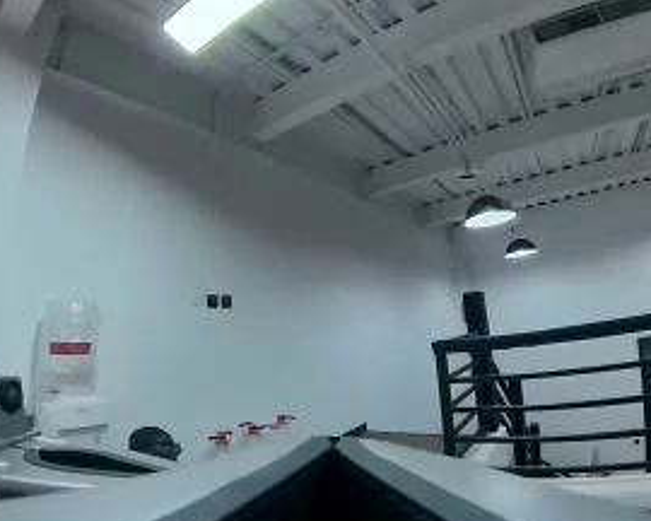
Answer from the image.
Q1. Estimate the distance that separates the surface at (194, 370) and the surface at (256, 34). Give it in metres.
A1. 2.25 m

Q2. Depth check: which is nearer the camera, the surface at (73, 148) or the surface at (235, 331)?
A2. the surface at (73, 148)

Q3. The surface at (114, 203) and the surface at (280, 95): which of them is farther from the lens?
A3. the surface at (280, 95)

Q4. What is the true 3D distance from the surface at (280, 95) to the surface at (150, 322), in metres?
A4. 1.93 m

